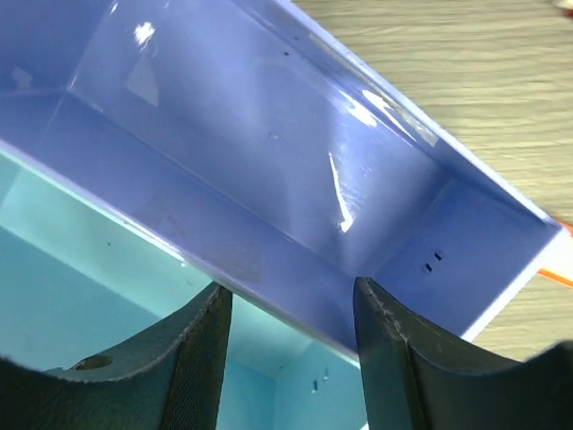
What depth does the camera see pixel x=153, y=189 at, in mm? 149 mm
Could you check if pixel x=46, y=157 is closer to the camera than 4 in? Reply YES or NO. NO
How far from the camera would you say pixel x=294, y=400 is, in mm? 195 mm
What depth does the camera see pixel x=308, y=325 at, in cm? 13.3 cm
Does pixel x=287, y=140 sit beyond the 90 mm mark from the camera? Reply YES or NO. YES
